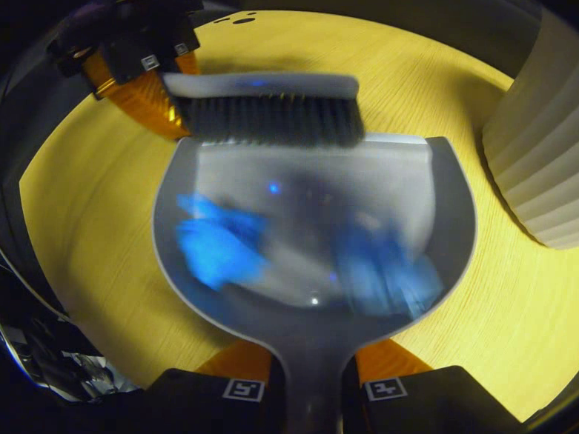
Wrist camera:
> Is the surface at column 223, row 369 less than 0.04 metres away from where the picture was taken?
No.
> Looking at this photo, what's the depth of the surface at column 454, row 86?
~21.2 centimetres.
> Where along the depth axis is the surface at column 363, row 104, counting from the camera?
~20.3 centimetres.
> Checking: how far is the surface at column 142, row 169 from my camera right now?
~20.7 centimetres.
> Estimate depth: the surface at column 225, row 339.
~14.9 centimetres.
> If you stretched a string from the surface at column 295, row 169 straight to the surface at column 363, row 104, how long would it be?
~11.6 centimetres.
